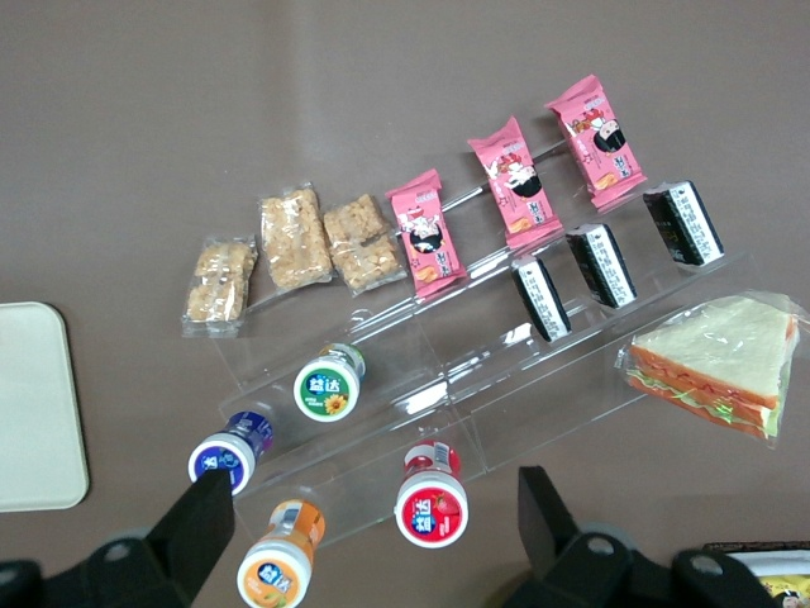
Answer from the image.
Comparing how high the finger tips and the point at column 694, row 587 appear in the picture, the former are higher.
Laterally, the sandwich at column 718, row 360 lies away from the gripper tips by 23.5 cm to the right.
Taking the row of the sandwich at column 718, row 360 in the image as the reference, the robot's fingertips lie below it.
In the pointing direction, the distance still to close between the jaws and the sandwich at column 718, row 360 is 20.2 cm.
